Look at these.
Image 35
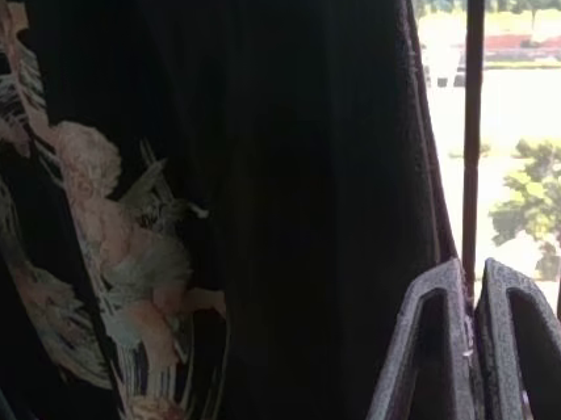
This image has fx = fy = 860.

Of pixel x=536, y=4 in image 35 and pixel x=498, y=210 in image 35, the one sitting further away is pixel x=498, y=210 in image 35.
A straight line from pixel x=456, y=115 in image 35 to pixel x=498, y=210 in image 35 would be 14.8 cm long.
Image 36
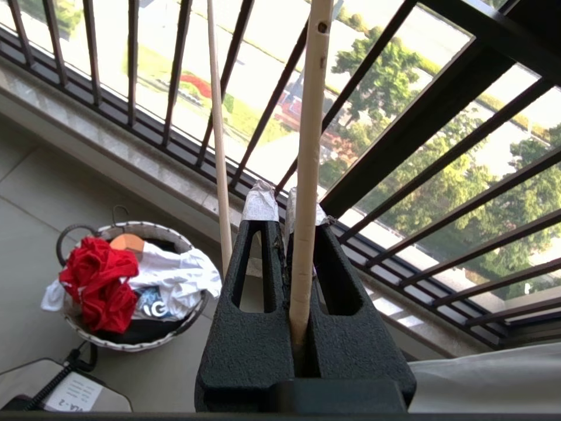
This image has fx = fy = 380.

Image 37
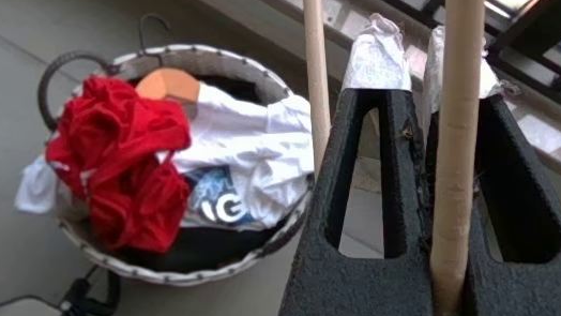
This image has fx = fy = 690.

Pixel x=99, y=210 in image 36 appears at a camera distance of 133.8 cm.
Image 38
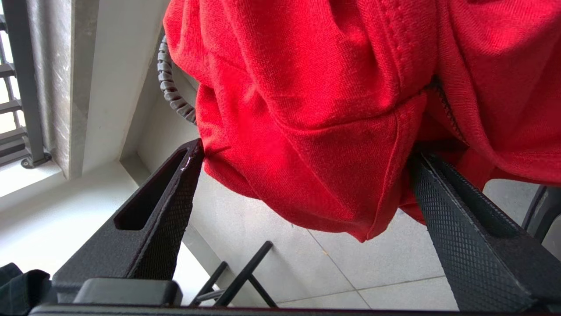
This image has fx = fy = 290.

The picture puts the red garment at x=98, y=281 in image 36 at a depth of 84.6 cm.
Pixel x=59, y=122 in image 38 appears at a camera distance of 74.8 cm.
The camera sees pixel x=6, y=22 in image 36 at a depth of 112.0 cm.
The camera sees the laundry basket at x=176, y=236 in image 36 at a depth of 106.9 cm.
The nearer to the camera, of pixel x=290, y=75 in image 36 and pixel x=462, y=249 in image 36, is pixel x=290, y=75 in image 36.
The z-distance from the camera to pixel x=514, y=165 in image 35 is 99.9 cm.
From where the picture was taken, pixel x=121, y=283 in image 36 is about 89.9 cm away.
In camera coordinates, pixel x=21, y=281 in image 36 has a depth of 117.3 cm.
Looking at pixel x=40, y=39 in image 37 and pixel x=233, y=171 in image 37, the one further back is pixel x=40, y=39 in image 37.
